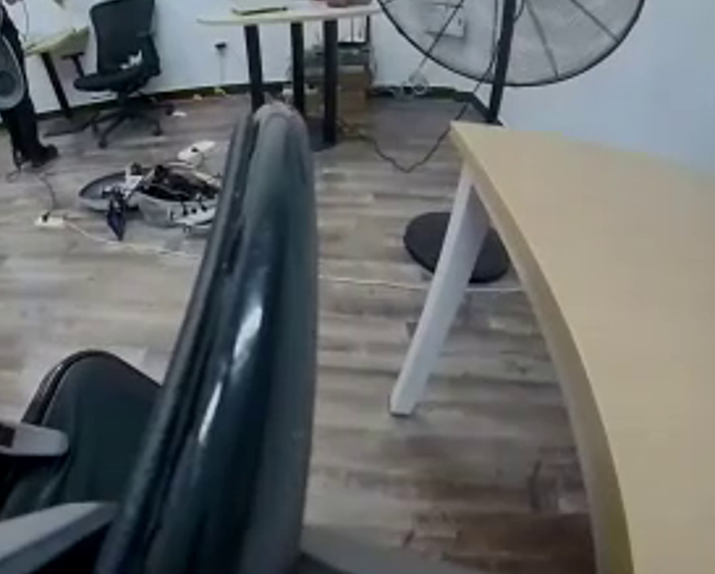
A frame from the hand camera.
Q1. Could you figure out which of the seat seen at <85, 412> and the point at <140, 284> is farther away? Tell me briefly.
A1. the point at <140, 284>

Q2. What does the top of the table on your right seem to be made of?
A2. Light wood or wood laminate

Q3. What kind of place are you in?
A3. An office or workroom

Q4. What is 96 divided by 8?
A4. 12

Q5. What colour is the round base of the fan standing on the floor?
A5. The round base of the fan is black.

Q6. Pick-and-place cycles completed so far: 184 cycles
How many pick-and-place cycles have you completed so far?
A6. 184 cycles

